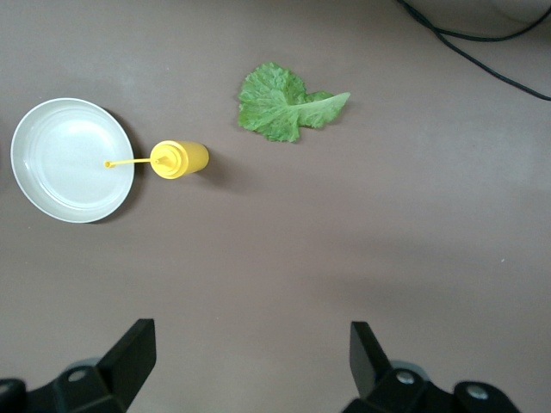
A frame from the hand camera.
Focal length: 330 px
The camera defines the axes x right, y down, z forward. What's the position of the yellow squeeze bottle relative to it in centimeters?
(-12.1, -5.9, 40.7)

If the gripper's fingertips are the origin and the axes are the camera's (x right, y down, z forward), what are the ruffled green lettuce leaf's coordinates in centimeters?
(2.1, -22.2, 35.1)

